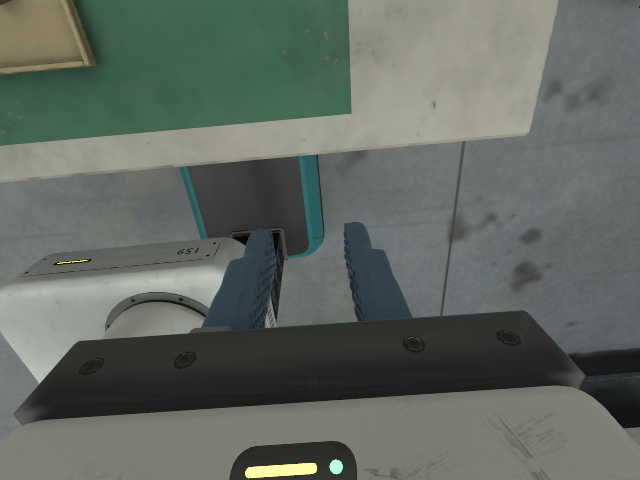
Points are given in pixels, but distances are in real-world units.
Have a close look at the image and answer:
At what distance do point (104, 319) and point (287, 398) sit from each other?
450mm

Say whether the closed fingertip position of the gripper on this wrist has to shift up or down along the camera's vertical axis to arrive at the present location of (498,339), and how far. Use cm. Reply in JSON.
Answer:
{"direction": "down", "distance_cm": 2.0}

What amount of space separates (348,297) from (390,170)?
0.651 m

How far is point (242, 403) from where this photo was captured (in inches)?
2.39

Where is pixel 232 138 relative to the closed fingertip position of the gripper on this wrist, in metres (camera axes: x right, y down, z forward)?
(-0.089, -0.111, 0.179)

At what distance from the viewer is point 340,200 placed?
131.8 cm

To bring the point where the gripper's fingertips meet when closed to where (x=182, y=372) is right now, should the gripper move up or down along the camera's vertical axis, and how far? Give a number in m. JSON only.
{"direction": "down", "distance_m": 0.027}

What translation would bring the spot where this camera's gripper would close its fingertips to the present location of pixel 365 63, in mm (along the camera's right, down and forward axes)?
(51, -177, 150)

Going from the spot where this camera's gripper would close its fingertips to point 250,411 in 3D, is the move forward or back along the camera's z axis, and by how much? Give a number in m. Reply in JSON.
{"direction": "back", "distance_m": 0.106}

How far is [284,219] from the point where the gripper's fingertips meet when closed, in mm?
900

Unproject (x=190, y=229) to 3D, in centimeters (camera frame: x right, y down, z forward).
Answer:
(-55.7, -4.5, 135.5)

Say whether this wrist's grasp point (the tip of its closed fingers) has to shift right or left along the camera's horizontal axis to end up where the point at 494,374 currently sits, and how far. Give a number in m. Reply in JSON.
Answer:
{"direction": "right", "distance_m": 0.040}

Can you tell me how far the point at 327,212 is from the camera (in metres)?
1.341

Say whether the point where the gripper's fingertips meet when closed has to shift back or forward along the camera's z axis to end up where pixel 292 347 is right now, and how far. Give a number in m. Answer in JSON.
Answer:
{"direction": "back", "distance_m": 0.093}

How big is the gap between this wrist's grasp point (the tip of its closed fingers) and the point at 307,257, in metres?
1.282

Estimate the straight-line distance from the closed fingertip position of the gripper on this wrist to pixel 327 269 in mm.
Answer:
1321

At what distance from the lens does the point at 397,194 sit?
1314 mm

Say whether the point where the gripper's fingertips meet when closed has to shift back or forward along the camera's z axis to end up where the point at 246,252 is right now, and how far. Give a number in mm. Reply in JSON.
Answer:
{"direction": "back", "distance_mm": 25}

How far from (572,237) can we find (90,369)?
5.997ft

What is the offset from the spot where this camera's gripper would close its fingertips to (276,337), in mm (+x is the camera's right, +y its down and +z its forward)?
(-5, 22, -90)
